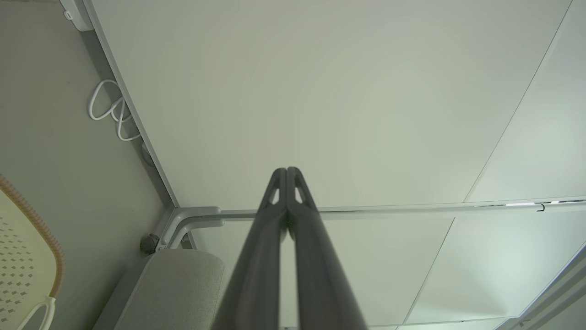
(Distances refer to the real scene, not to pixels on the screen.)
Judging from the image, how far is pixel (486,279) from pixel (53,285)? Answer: 1618 millimetres or so.
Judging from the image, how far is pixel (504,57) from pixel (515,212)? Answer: 622 millimetres or so.
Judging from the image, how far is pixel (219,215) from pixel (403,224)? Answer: 746 millimetres or so.
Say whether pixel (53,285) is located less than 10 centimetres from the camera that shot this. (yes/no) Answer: No.
